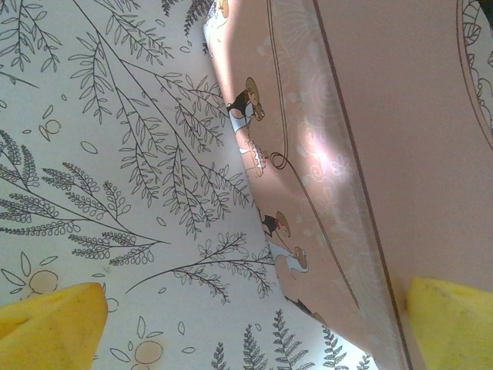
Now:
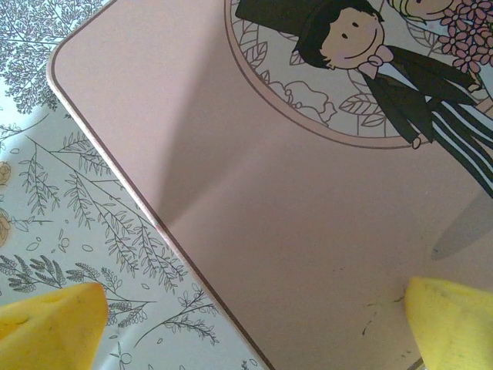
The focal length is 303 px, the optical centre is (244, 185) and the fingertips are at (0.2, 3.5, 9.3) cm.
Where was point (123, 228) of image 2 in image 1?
[151, 140]
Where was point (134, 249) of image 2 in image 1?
[159, 172]
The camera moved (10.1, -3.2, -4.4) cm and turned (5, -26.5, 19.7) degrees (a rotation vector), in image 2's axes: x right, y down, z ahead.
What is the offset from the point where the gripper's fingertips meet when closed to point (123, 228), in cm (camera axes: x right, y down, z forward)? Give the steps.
Same point in image 1: (151, 140)
Lens distortion: small
Corrected for the turn = (151, 140) rotated by (-5, 26.5, -19.7) degrees = (287, 177)
Disparity in x = 287 - 123 = 164 px
Pixels from centre = 287 - 244 = 43 px
Depth = (focal length * move right - pixels from centre * move ahead) / disparity = (303 * 10.1 - 43 * (-4.4)) / 164 = (3060.3 - (-189.2)) / 164 = 3249.5 / 164 = 19.8 cm
Right of the camera = (x - centre x) * depth / focal length = (123 - 244) * 19.8 / 303 = -7.9 cm
Down from the camera = (y - centre y) * depth / focal length = (228 - 185) * 19.8 / 303 = 2.8 cm
Offset = (right, down, depth) - fingertips = (-7.9, 2.8, 19.8) - (0.2, 3.5, 9.3) = (-8.1, -0.7, 10.5) cm
Between the fingers? no
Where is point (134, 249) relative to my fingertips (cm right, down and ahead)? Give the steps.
Same point in image 1: (159, 172)
Lens distortion: small
Corrected for the turn = (159, 172) rotated by (-5, 26.5, -19.7) degrees = (304, 203)
Disparity in x = 304 - 134 = 170 px
Pixels from centre = 304 - 244 = 60 px
Depth = (focal length * move right - pixels from centre * move ahead) / disparity = (303 * 10.1 - 60 * (-4.4)) / 170 = (3060.3 - (-264)) / 170 = 3324.3 / 170 = 19.6 cm
Right of the camera = (x - centre x) * depth / focal length = (134 - 244) * 19.6 / 303 = -7.1 cm
Down from the camera = (y - centre y) * depth / focal length = (249 - 185) * 19.6 / 303 = 4.1 cm
Offset = (right, down, depth) - fingertips = (-7.1, 4.1, 19.6) - (0.2, 3.5, 9.3) = (-7.3, 0.6, 10.3) cm
Between the fingers? no
